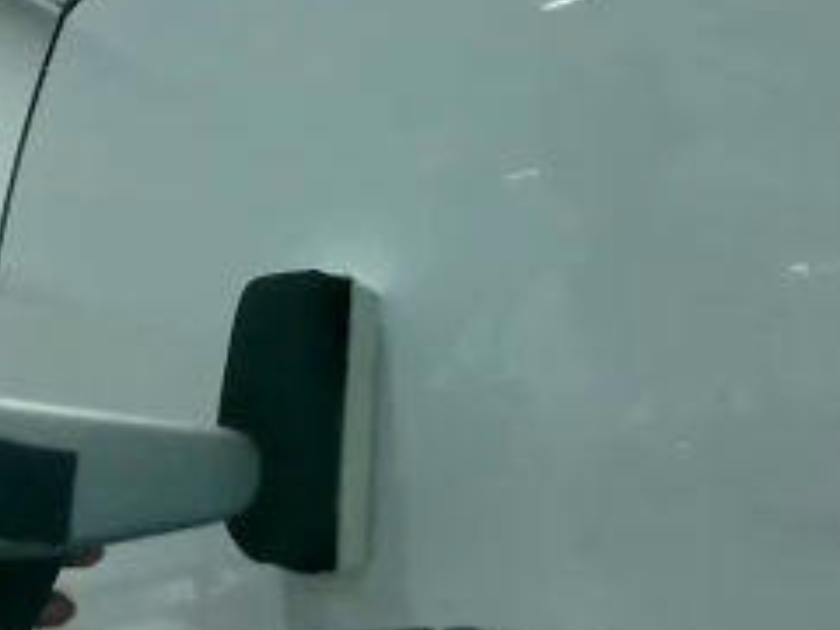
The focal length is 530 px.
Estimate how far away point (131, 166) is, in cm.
33.0
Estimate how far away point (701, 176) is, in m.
0.14
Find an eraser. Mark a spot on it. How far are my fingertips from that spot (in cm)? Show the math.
Where the fingertips would meet: at (392, 618), depth ≈ 10.7 cm
Eraser: at (295, 428), depth ≈ 17.5 cm
Forward = object depth - fingertip depth = 17.5 - 10.7 = 6.8 cm
Right of the fingertips ≈ -3.7 cm
Down from the fingertips ≈ -3.3 cm
Total distance = sqrt(forward^2 + right^2 + down^2) = sqrt(6.8^2 + (-3.7)^2 + (-3.3)^2) = 8.4 cm
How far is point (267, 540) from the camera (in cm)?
17.8
